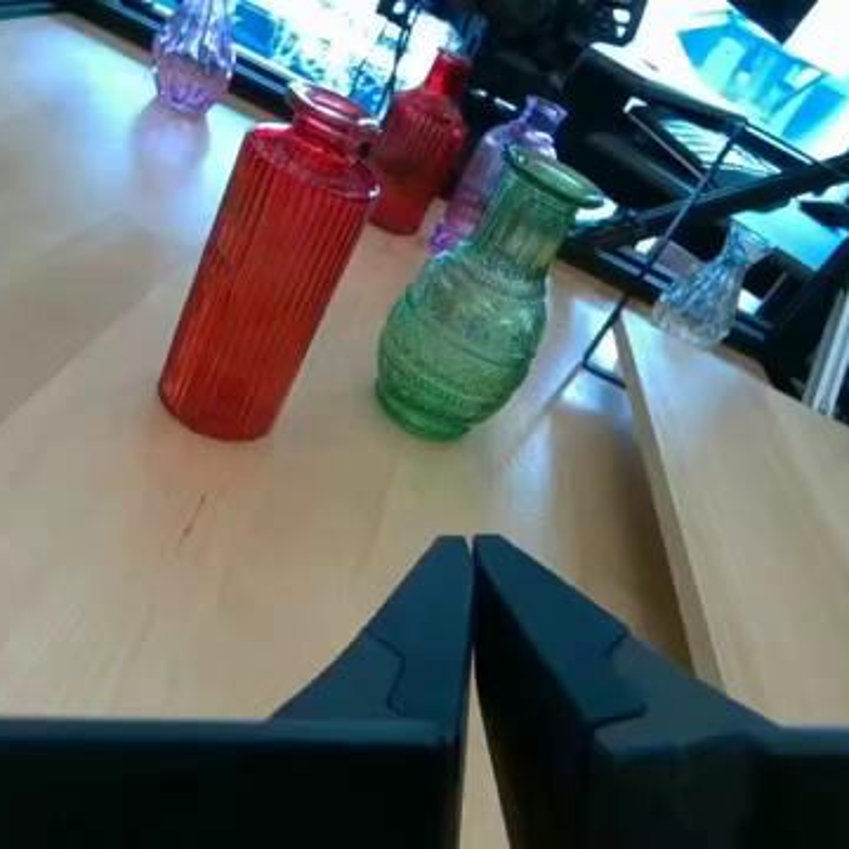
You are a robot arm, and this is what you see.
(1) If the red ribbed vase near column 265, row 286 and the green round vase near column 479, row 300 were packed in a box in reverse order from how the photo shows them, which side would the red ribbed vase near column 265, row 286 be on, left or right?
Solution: Right.
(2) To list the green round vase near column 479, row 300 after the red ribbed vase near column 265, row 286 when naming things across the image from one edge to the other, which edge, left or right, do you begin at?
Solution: Left.
